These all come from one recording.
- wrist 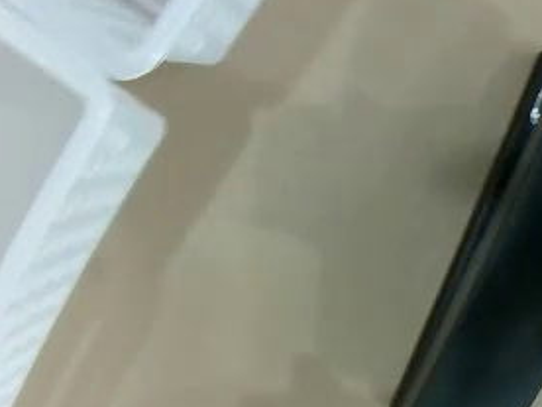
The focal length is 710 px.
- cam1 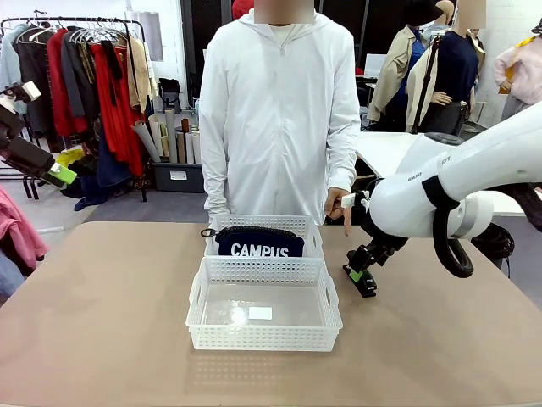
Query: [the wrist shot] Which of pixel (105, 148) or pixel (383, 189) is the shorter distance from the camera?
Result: pixel (105, 148)
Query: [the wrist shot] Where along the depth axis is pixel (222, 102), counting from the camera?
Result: approximately 21.7 cm
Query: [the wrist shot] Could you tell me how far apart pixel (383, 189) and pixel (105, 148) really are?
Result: approximately 8.6 cm
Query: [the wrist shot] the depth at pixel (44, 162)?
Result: approximately 22.7 cm
